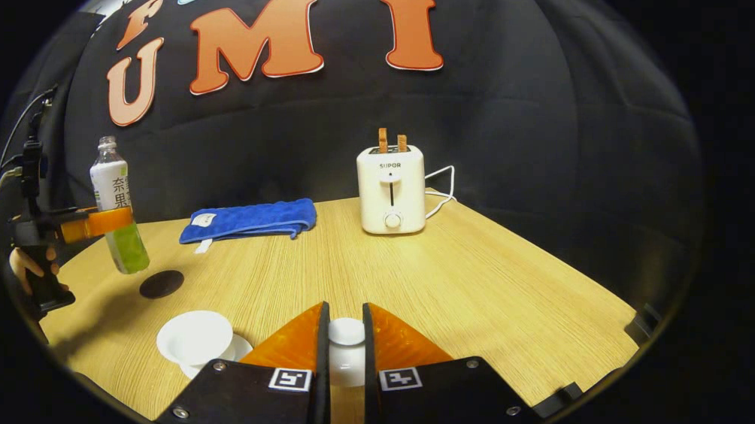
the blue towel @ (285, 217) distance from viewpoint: 21 in
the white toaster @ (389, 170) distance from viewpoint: 16 in
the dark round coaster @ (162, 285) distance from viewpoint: 12 in
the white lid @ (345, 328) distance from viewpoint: 5 in
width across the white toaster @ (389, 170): 5 in
